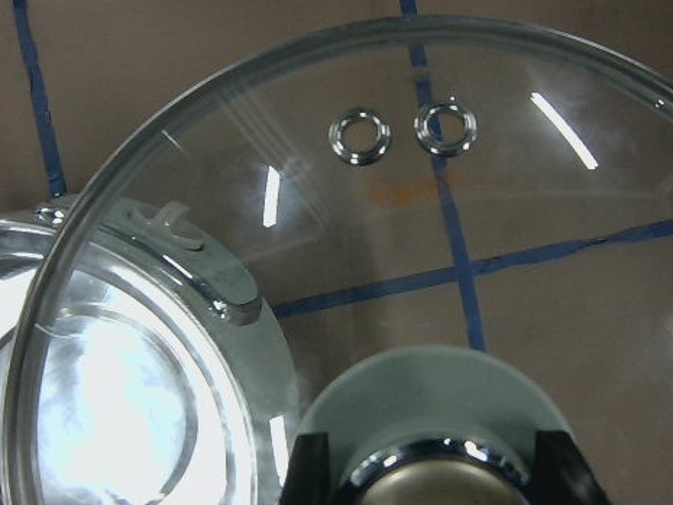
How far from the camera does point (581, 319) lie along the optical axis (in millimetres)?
428

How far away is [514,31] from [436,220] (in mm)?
246

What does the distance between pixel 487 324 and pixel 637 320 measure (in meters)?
0.097

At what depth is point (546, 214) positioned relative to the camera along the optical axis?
1.390ft

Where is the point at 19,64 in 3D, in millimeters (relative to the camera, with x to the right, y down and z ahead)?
(-202, -120, 439)

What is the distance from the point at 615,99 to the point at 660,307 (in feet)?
0.905

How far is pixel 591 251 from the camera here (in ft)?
1.393

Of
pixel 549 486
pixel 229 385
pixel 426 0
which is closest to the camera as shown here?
pixel 549 486

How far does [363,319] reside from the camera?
1.427 ft

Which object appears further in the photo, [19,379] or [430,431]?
[19,379]

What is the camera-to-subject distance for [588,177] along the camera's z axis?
0.372 m

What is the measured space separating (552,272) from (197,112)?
0.296 metres

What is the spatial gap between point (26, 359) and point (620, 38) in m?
0.383

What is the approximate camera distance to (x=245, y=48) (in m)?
0.430

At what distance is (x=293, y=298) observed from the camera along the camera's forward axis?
425 mm

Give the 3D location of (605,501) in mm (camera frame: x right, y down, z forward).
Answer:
(48, 45, 120)

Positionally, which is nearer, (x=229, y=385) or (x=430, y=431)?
(x=430, y=431)

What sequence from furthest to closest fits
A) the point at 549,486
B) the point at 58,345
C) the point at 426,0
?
the point at 426,0 → the point at 58,345 → the point at 549,486

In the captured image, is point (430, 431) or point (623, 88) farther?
point (623, 88)

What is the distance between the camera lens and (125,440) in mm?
362

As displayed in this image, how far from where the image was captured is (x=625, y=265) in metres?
0.423

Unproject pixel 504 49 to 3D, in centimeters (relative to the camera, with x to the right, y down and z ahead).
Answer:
(4.8, -5.8, 18.7)

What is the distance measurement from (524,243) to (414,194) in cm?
7.8
